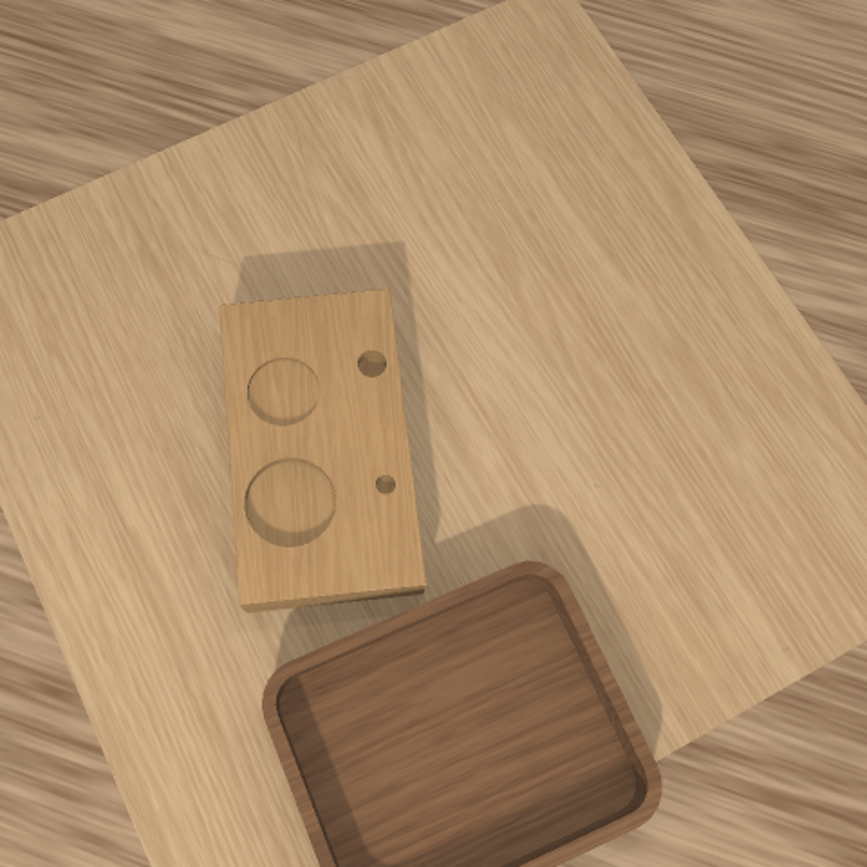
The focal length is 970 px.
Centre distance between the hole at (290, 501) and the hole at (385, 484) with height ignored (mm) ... 44
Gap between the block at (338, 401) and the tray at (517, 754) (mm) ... 6
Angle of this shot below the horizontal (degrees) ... 72
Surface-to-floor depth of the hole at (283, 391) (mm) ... 4
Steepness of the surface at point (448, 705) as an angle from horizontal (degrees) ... 0
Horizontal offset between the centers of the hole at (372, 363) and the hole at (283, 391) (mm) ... 44
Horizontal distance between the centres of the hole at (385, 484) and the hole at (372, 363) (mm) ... 60
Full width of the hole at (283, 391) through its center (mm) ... 35
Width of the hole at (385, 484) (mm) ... 9
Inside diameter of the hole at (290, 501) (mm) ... 42
